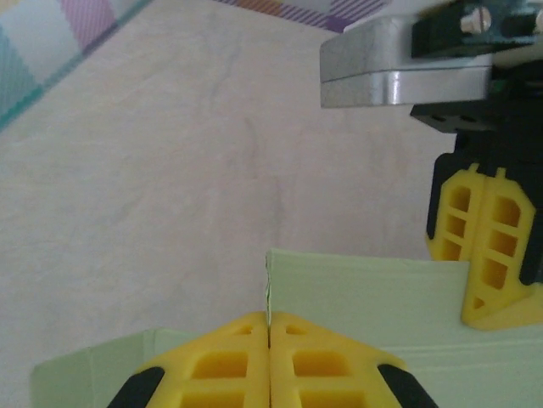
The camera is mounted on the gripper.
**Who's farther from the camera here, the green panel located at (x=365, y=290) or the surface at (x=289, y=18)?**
Probably the surface at (x=289, y=18).

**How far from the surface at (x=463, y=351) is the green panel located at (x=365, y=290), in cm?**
It comes to 5.6 cm.

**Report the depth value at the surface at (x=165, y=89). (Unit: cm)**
I'd estimate 43.0 cm.

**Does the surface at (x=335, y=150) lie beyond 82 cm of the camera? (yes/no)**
No.

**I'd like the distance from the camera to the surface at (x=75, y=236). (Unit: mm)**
About 311 mm from the camera.

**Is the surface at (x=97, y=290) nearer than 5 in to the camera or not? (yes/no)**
No.

